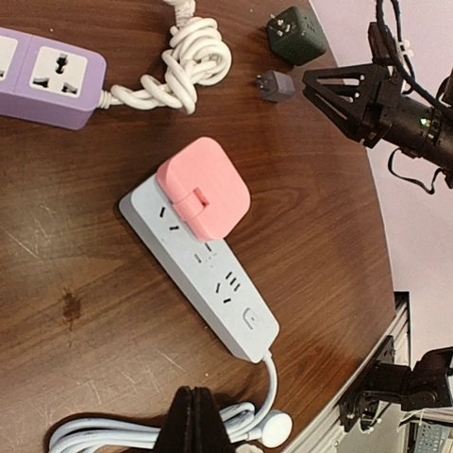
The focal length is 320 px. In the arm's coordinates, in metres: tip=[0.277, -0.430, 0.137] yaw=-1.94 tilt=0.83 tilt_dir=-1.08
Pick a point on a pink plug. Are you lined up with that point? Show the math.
Pink plug: pixel (199, 179)
Where the gripper would land if lowered straight down: (82, 339)
Error right in the image ≈ 0.062 m
Error up in the image ≈ 0.109 m
Image right, in the arm's axes = (cos(yaw), sin(yaw)) = (cos(-1.94), sin(-1.94)) = (-0.361, -0.933)
Image up, in the arm's axes = (-sin(yaw), cos(yaw)) = (0.933, -0.361)
Move = error right × image right + error up × image up = 0.062 × (-0.361, -0.933) + 0.109 × (0.933, -0.361) = (0.079, -0.097) m
Goal = tip + move = (0.277, -0.430) + (0.079, -0.097) = (0.356, -0.527) m
Length of the move = √(0.079² + (-0.097)²) = 0.125 m
Lined up (within 0.02 m)? 0.125 ≥ 0.02, so no
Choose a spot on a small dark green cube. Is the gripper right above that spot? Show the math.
Small dark green cube: pixel (296, 35)
Where the gripper would land if lowered straight down: (82, 339)
Error right in the image ≈ 0.205 m
Error up in the image ≈ 0.329 m
Image right, in the arm's axes = (cos(yaw), sin(yaw)) = (cos(-1.94), sin(-1.94)) = (-0.361, -0.933)
Image up, in the arm's axes = (-sin(yaw), cos(yaw)) = (0.933, -0.361)
Move = error right × image right + error up × image up = 0.205 × (-0.361, -0.933) + 0.329 × (0.933, -0.361) = (0.233, -0.310) m
Goal = tip + move = (0.277, -0.430) + (0.233, -0.310) = (0.510, -0.740) m
Length of the move = √(0.233² + (-0.310)²) = 0.388 m
Lined up (within 0.02 m)? 0.388 ≥ 0.02, so no
